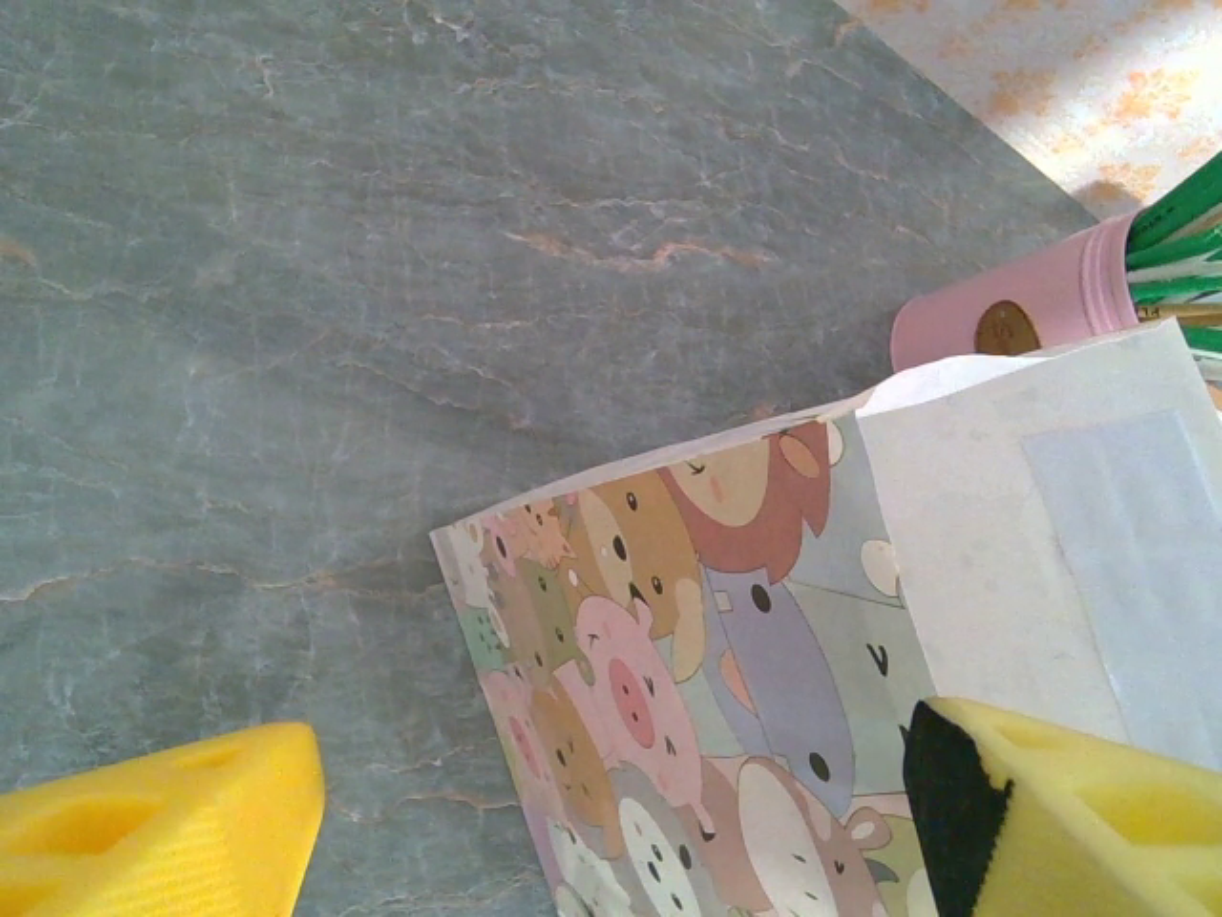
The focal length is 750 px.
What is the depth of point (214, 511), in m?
0.314
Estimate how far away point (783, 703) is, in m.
0.156
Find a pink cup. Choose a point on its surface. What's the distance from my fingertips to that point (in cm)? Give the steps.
Where the fingertips would meet: pixel (611, 738), depth: about 9.4 cm
Pink cup: pixel (1062, 295), depth: about 41.9 cm
Ahead = object depth - fingertip depth = 41.9 - 9.4 = 32.5 cm
Right of the fingertips: about 25.8 cm
Down from the fingertips: about -12.8 cm
Total distance = sqrt(ahead^2 + right^2 + down^2) = sqrt(32.5^2 + 25.8^2 + (-12.8)^2) = 43.4 cm
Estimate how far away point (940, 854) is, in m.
0.085
